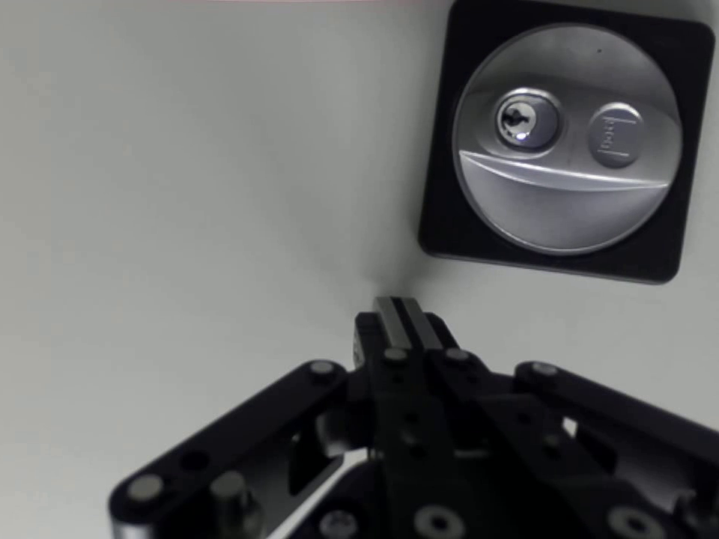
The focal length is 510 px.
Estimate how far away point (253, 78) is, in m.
0.172
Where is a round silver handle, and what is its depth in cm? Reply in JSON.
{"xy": [564, 143], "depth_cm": 16.4}
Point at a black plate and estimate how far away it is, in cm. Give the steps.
Pixel: (654, 251)
Edges: (435, 120), (697, 156)
Size in pixels = sqrt((697 - 435)^2 + (156 - 120)^2) = 264 px
Actual size ≈ 8.8 cm
Depth = focal length * actual size / size in pixels = 510 * 8.8 / 264 = 17.0 cm
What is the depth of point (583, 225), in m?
0.173
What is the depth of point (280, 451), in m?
0.100
